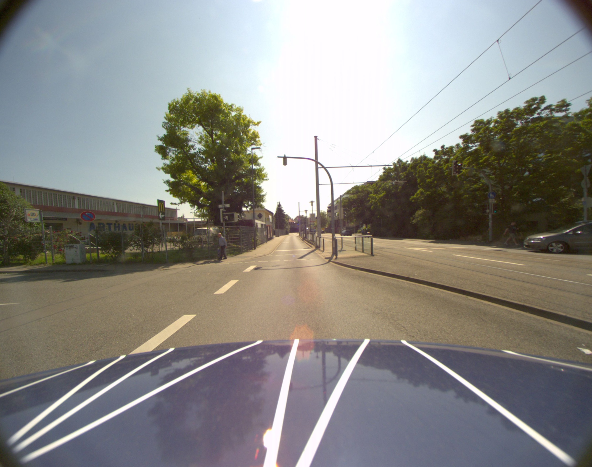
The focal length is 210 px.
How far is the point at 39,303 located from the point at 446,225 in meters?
28.8

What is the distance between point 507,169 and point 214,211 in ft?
88.1

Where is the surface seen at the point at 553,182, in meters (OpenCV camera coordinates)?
(21.38, -4.49, 17.34)

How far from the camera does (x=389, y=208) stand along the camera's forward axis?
38.1m

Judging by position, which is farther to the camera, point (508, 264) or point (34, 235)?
point (34, 235)

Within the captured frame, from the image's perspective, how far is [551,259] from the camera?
8.98 metres

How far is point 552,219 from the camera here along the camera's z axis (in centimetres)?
1885

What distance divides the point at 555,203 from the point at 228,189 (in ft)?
83.1

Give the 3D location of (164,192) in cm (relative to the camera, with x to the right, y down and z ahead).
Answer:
(-1259, -412, 1968)

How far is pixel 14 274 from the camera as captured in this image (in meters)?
10.00

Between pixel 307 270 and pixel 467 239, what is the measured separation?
1963cm

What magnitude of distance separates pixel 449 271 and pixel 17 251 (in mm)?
21635

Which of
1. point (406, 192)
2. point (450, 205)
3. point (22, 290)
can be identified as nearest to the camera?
point (22, 290)

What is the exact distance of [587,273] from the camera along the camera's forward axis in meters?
6.27

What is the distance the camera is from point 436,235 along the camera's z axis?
24.0 m

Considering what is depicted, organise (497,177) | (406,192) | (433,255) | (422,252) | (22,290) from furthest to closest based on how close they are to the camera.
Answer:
(406,192) → (497,177) → (422,252) → (433,255) → (22,290)

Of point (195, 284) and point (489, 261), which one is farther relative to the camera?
point (489, 261)

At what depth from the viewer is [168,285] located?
7.22 meters

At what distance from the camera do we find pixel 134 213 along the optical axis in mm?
41503

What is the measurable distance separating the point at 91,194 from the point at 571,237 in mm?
50958

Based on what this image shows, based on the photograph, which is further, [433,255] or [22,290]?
[433,255]

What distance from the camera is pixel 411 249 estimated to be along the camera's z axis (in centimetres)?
1413

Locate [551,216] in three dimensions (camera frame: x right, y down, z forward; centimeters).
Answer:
(1954, -147, 1595)
